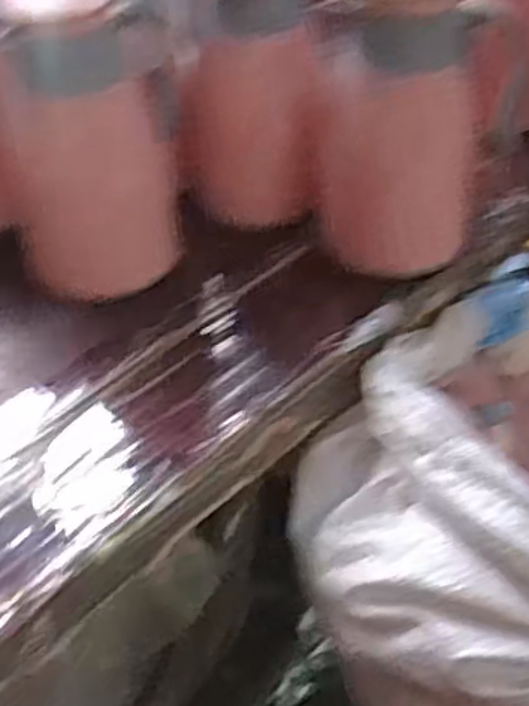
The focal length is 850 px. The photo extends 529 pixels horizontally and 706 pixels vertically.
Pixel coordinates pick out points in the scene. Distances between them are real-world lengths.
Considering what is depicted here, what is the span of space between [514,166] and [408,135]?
239 millimetres

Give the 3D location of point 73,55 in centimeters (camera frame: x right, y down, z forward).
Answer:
(-16.5, -25.8, 75.4)

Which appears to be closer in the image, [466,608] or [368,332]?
[466,608]

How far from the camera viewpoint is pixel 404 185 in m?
0.75

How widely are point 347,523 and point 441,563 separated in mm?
91

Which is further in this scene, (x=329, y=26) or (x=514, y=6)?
(x=514, y=6)

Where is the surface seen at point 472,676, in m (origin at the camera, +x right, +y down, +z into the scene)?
(0.143, 0.221, 0.575)

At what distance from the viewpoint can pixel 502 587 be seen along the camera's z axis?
1.901 ft

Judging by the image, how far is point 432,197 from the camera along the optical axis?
770mm

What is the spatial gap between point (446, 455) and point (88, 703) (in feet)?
2.05

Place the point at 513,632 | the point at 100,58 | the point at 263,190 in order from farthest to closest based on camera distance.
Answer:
the point at 263,190 → the point at 100,58 → the point at 513,632

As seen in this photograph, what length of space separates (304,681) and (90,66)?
0.81m

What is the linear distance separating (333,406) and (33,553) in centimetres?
28.1

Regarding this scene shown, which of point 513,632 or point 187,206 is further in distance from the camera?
point 187,206

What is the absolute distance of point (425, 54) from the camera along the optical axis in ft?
2.26

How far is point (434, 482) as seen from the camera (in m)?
0.63

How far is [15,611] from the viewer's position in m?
0.54

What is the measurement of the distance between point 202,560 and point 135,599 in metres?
0.11

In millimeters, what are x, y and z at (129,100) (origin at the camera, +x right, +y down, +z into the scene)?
(-121, -227, 777)

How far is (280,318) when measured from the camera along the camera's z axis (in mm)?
856

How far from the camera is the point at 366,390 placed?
2.334ft

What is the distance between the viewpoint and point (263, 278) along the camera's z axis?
85.6 cm

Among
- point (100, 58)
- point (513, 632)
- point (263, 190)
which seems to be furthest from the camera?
point (263, 190)
